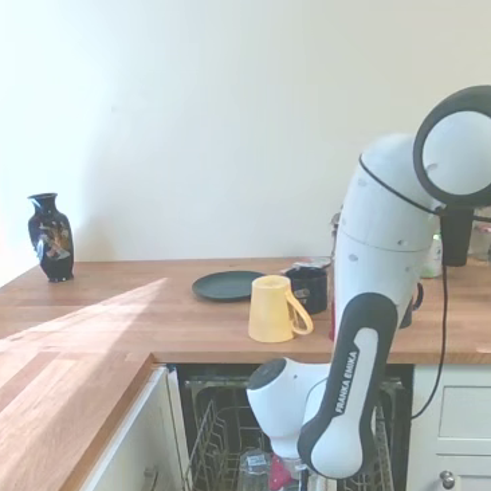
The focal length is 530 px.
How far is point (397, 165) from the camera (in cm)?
56.2
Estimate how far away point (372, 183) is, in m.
0.58
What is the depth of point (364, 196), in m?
0.59
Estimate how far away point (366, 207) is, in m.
0.59
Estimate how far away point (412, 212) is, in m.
0.57
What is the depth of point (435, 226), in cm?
59.5
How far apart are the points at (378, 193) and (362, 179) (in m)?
0.03
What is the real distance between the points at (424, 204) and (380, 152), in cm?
7.4
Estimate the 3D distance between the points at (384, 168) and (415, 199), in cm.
4.7
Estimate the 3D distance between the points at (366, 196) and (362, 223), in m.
0.03
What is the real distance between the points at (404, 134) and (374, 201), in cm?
7.8
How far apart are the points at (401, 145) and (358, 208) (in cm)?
7.9
